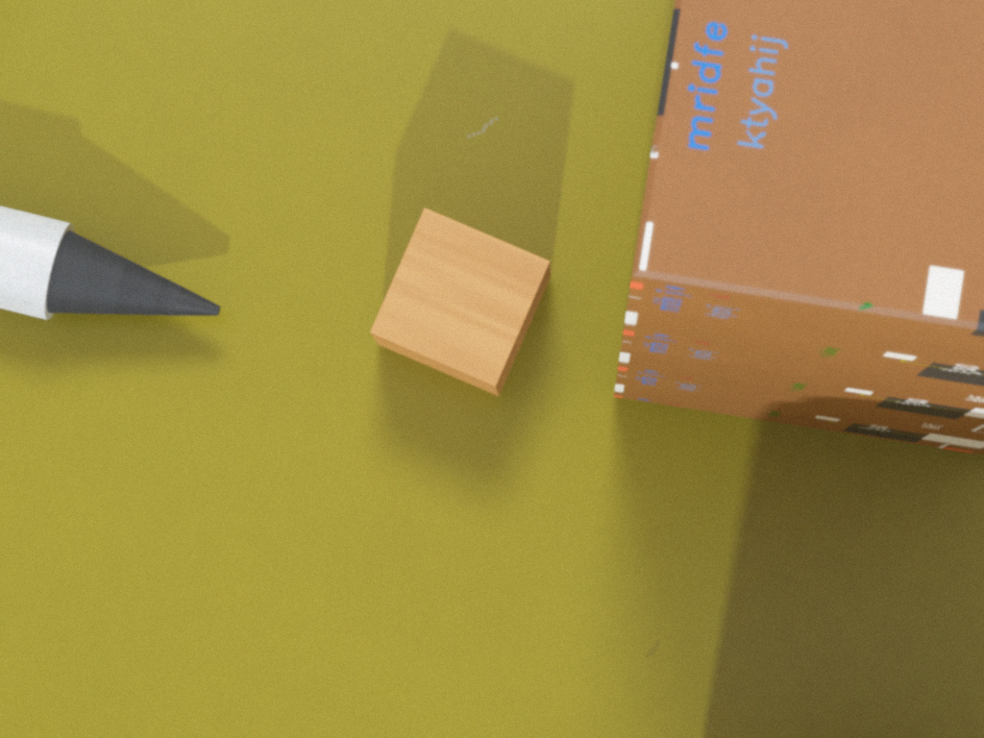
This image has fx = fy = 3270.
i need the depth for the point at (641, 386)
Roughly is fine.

0.55 metres

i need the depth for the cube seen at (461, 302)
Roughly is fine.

0.56 metres

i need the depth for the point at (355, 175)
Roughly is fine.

0.59 metres

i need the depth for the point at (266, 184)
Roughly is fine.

0.59 metres

